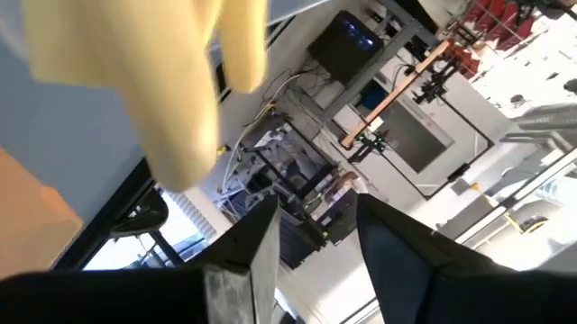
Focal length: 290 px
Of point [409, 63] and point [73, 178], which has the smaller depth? point [73, 178]
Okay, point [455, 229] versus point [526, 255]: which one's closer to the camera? point [526, 255]
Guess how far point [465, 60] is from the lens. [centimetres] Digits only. 355
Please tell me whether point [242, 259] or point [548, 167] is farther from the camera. point [548, 167]
